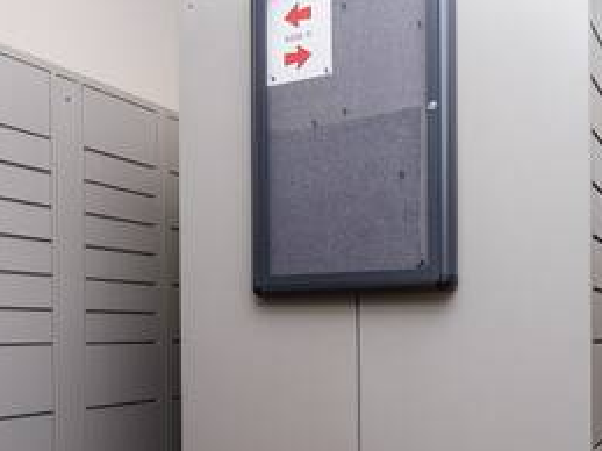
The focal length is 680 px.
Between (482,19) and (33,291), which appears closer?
(482,19)

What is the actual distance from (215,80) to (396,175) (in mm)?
706

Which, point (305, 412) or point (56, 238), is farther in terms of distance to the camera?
point (56, 238)

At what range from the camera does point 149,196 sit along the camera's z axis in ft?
10.1

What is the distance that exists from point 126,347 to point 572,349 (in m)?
1.98

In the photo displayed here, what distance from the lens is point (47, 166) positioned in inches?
107

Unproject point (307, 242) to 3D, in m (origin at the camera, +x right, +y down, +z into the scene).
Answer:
(0.03, 0.05, 1.86)

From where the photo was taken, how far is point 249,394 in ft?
6.49

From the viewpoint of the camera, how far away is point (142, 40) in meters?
3.98

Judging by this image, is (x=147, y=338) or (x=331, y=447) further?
(x=147, y=338)

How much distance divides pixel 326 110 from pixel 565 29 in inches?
25.2

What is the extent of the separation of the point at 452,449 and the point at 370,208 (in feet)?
2.13

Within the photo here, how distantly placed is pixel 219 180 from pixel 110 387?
45.8 inches

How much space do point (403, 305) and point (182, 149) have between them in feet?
2.87

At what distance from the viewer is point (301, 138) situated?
192cm

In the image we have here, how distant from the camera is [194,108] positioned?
2.21 metres

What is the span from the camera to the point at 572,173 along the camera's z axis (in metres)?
1.52

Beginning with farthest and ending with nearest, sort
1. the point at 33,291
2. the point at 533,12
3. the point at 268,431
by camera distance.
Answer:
1. the point at 33,291
2. the point at 268,431
3. the point at 533,12

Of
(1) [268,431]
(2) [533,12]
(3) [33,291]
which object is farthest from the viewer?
(3) [33,291]

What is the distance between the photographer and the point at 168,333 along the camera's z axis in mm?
3098

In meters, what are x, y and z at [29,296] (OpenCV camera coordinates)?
(-0.93, 0.27, 2.61)

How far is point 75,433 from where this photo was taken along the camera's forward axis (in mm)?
2669

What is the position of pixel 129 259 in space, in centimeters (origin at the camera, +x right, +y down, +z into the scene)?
(-68, 16, 297)
